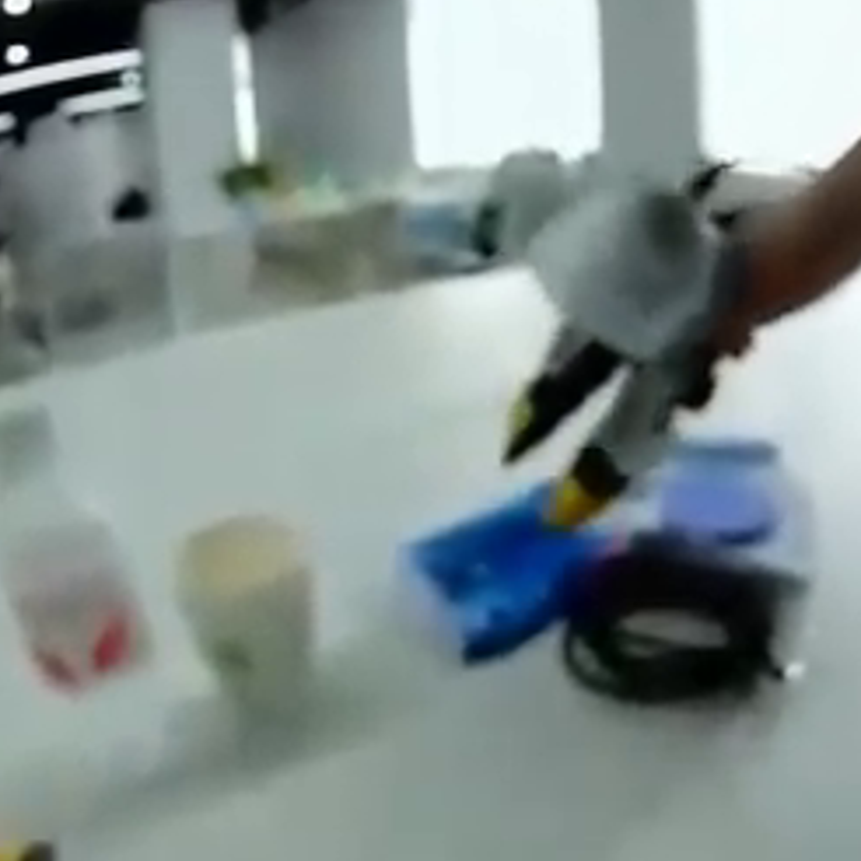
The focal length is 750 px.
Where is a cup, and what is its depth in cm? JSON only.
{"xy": [246, 575], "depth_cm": 32.3}
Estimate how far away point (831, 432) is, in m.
0.631
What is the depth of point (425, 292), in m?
1.220
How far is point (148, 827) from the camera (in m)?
0.285
